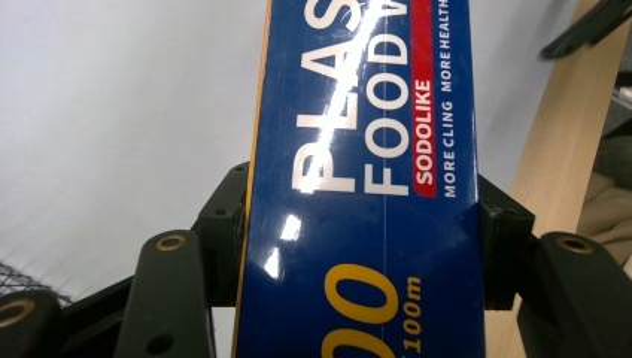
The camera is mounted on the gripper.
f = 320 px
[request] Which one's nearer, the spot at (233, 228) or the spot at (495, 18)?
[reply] the spot at (233, 228)
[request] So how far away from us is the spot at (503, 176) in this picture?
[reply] 254 mm
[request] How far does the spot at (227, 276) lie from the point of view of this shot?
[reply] 73 mm
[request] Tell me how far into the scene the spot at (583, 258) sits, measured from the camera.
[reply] 61 mm
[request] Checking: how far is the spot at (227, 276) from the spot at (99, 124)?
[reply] 215 mm
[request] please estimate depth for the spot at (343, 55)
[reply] 82 mm
